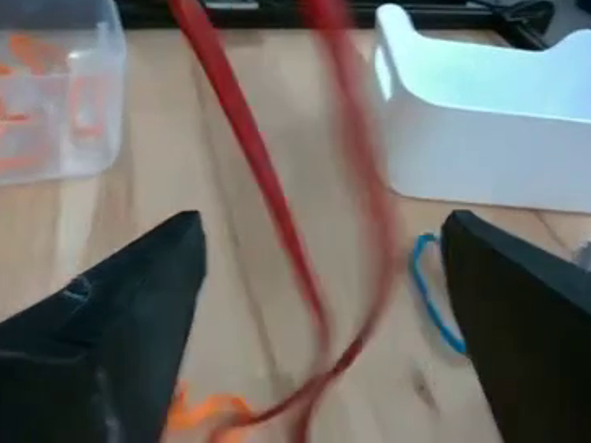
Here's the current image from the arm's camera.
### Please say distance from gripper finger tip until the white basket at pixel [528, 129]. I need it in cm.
approx. 25 cm

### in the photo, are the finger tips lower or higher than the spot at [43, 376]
higher

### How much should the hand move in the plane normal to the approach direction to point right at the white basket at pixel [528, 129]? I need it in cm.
right 14 cm / down 5 cm

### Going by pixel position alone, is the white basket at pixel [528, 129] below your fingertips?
no

